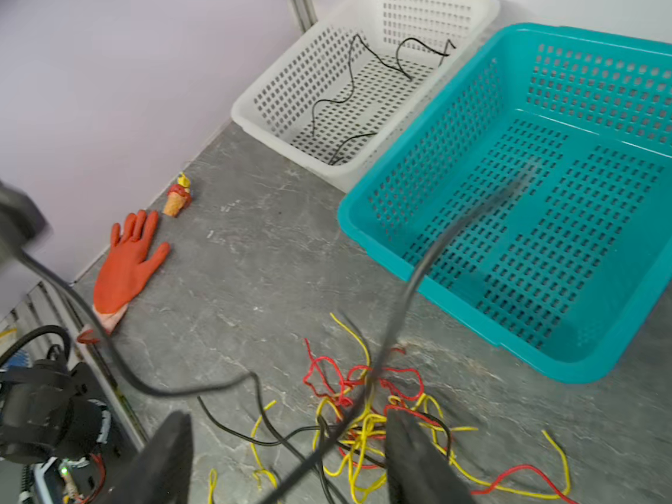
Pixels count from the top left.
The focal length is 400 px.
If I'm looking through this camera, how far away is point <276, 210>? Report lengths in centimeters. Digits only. 61.0
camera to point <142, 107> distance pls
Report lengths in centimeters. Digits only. 66.5
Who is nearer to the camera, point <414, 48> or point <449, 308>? point <449, 308>
